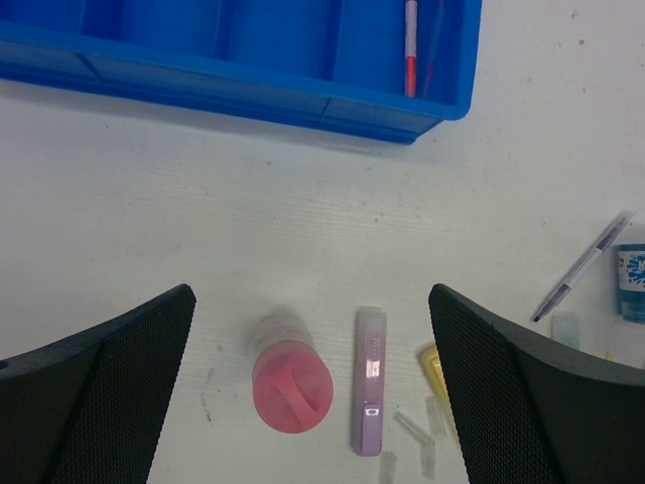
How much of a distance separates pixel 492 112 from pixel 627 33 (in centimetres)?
17.0

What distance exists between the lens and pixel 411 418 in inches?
13.27

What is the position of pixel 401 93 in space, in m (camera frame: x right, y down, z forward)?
(0.063, -0.132, 0.340)

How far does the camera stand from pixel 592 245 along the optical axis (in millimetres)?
371

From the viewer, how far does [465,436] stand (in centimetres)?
11.5

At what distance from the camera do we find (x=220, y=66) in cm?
23.5

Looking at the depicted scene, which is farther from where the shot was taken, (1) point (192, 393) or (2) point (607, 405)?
(1) point (192, 393)

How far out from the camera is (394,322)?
0.34 m

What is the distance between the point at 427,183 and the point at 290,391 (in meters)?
0.23

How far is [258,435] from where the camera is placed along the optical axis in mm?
315

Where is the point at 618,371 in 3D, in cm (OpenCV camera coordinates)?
(5.3, 2.3, 7.1)

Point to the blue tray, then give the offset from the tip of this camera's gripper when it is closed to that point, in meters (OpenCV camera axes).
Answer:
[252, 98], offset (-0.046, -0.129, 0.132)

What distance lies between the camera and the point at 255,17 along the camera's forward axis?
0.32m

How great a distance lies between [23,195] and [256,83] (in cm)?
20.0

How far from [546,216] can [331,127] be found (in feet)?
0.71

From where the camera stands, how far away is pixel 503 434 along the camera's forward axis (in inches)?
3.54

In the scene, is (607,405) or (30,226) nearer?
(607,405)

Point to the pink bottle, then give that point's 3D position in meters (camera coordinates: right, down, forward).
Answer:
(293, 388), at (-0.017, 0.070, 0.191)
